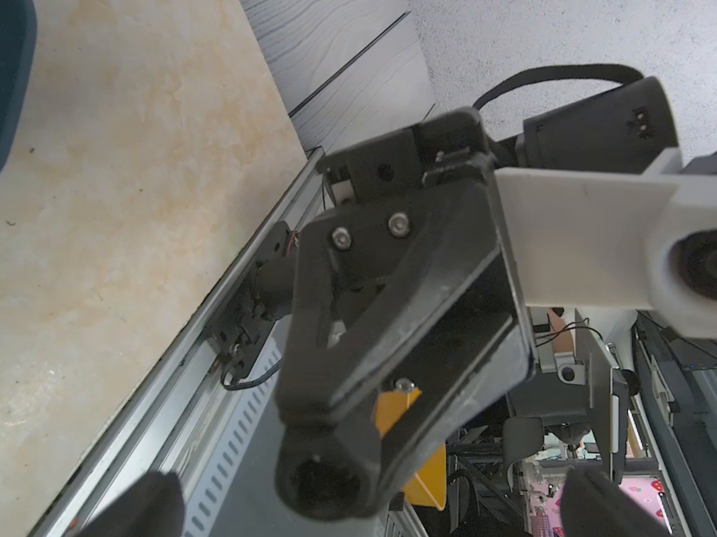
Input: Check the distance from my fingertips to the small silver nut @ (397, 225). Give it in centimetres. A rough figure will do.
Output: 7
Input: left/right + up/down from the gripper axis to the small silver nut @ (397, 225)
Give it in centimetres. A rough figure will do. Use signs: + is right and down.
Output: [1, -4]
